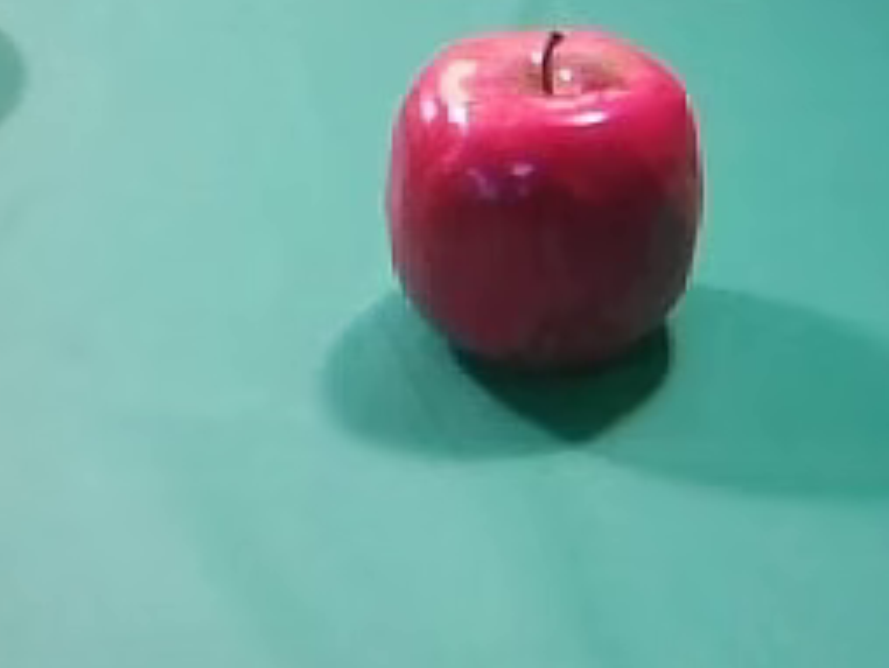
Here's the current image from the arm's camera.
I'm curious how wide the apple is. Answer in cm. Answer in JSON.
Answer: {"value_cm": 7.2}
